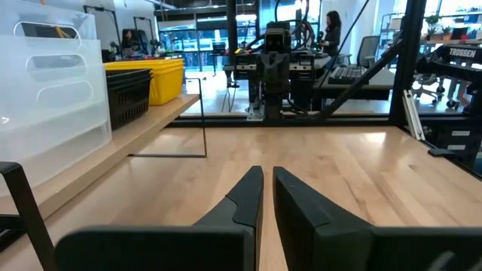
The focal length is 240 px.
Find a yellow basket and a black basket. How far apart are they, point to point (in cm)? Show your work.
Yellow basket: pixel (168, 68), depth ≈ 43.3 cm
Black basket: pixel (128, 81), depth ≈ 31.2 cm
Difference across the image ≈ 5.4 cm
Depth difference = 43.3 − 31.2 = 12.1 cm
Total distance = √(difference across the image² + depth difference²) = √(5.4² + 12.1²) = 13.3 cm
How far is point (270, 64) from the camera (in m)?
0.55
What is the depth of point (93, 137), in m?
0.24
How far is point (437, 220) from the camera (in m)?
0.34
